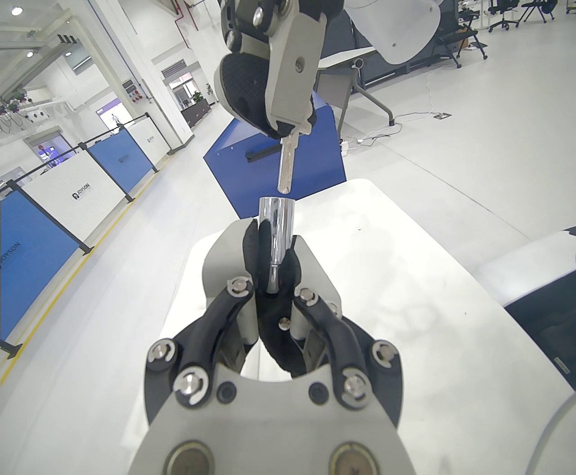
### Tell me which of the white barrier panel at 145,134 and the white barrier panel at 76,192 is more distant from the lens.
the white barrier panel at 145,134

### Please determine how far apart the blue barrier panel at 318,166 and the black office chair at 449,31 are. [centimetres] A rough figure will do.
440 centimetres

